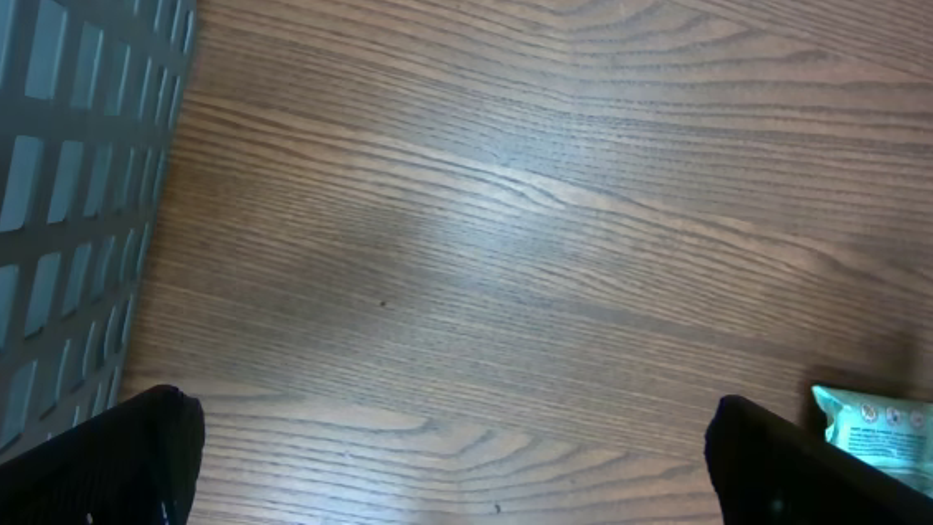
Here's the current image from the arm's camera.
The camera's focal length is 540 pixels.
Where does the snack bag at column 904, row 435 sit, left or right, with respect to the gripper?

right

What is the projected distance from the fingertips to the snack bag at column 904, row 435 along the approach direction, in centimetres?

18.9

